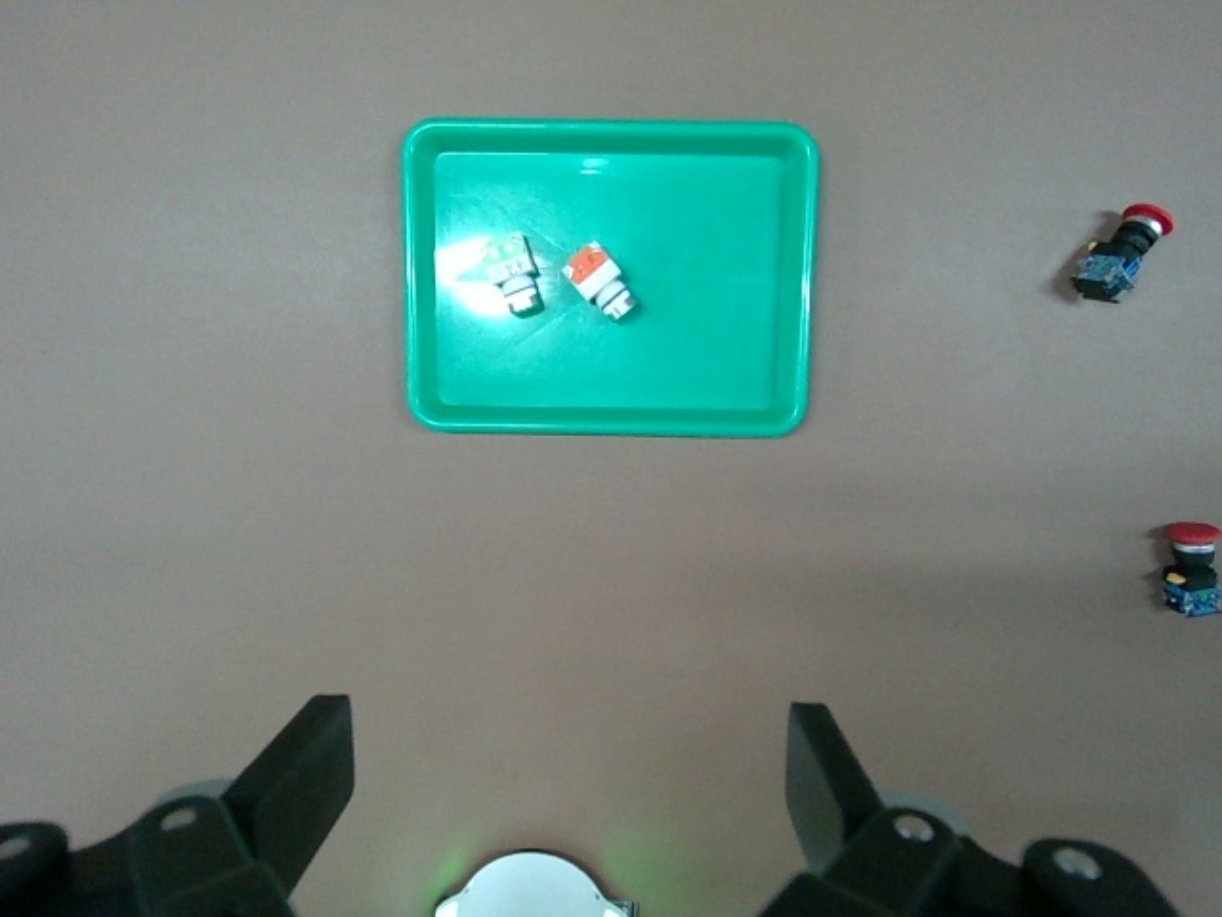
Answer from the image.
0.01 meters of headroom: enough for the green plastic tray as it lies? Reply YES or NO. NO
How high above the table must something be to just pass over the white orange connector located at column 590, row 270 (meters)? 0.030 meters
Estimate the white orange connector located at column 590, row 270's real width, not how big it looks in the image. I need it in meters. 0.037 meters
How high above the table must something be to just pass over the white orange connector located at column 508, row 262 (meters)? 0.028 meters
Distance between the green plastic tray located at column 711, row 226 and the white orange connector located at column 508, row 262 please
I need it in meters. 0.172 meters
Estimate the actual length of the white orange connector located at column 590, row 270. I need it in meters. 0.063 meters
